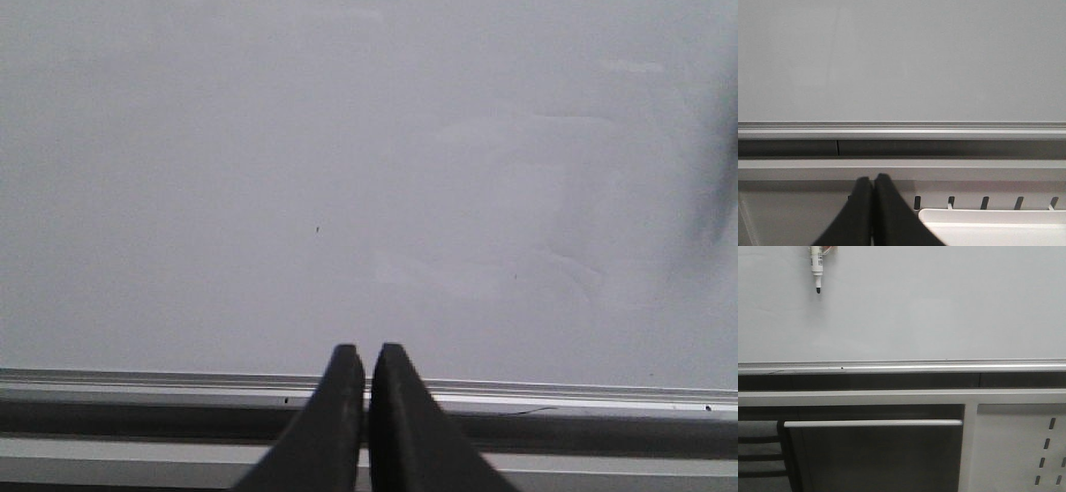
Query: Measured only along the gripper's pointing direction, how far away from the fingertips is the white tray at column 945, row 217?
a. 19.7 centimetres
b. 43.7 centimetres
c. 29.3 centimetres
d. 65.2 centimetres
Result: a.
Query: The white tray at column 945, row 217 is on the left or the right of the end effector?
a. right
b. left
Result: a.
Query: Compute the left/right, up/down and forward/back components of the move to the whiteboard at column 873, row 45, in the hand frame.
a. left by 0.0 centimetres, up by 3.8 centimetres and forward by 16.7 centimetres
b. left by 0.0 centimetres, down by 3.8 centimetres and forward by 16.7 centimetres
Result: a.
